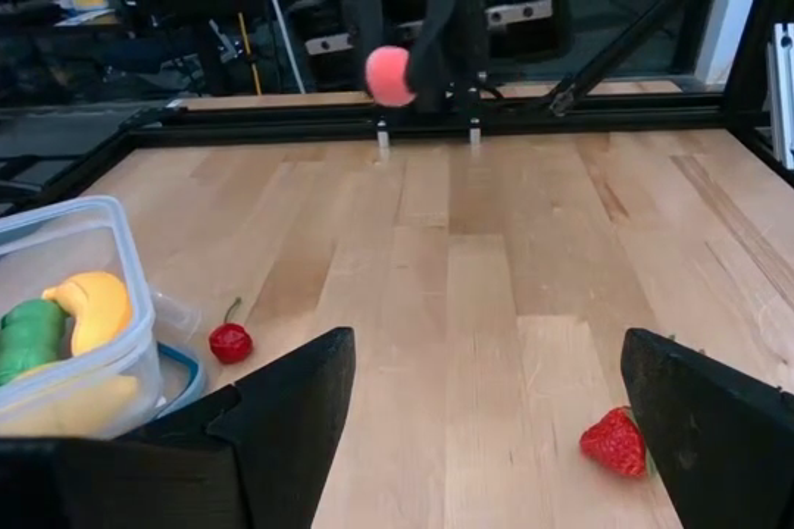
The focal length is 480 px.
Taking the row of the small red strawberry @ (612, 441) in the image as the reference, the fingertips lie above it.
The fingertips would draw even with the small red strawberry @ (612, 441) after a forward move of 9.1 cm.
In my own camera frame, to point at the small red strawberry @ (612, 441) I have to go down.
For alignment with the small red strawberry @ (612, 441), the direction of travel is right.
